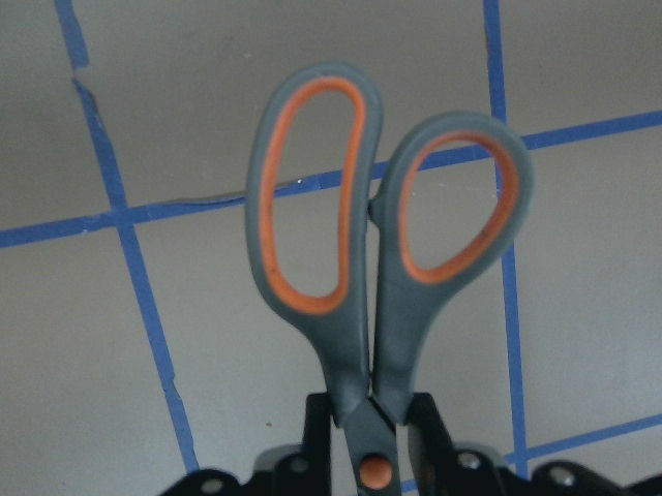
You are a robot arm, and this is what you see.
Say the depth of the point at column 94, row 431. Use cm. 31.3
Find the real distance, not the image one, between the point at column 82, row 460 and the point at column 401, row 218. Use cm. 29.9
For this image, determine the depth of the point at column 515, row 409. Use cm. 36.0
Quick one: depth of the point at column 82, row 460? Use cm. 31.6
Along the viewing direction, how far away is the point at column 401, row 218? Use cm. 13.4
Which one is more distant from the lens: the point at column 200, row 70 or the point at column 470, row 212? point at column 470, row 212
